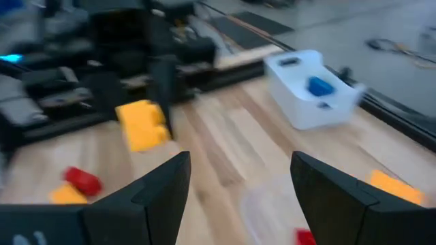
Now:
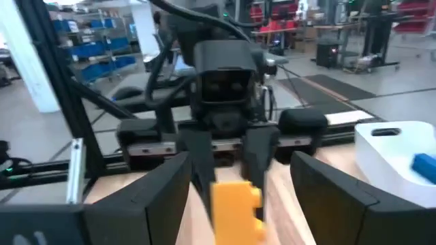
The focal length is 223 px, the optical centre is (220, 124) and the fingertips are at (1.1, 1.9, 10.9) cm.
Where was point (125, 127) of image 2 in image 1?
[29, 80]
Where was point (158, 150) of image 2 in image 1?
[71, 97]
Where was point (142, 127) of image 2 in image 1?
[48, 78]
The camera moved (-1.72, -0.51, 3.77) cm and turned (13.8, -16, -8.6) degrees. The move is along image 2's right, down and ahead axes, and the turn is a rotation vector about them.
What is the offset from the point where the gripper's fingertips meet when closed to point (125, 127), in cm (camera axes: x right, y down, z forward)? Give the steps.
Match in image 1: (29, 80)
Lens distortion: small
Corrected for the turn = (29, 80) rotated by (-13.8, 16, 8.6) degrees = (124, 118)
Shift in y = 118 - 127 = -9 px, too small to triangulate
Depth by eye ≈ 19.3 cm
Right of the camera ≈ -8.4 cm
Down from the camera ≈ 0.3 cm
Offset = (right, down, depth) - fingertips = (-8.4, 0.3, 19.3) - (1.1, 1.9, 10.9) = (-9.5, -1.6, 8.4) cm
Would the fingertips close on that exact spot? no
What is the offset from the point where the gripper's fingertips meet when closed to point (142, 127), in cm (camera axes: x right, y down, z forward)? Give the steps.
Match in image 1: (48, 78)
Lens distortion: small
Corrected for the turn = (48, 78) rotated by (-13.8, 16, 8.6) degrees = (138, 118)
Shift in y = 118 - 127 = -9 px, too small to triangulate
Depth by eye ≈ 19.9 cm
Right of the camera = (x - centre x) * depth / focal length = (142 - 220) * 19.9 / 223 = -7.0 cm
Down from the camera = (y - centre y) * depth / focal length = (127 - 124) * 19.9 / 223 = 0.3 cm
Offset = (right, down, depth) - fingertips = (-7.0, 0.3, 19.9) - (1.1, 1.9, 10.9) = (-8.1, -1.6, 9.0) cm
Would the fingertips close on that exact spot? no
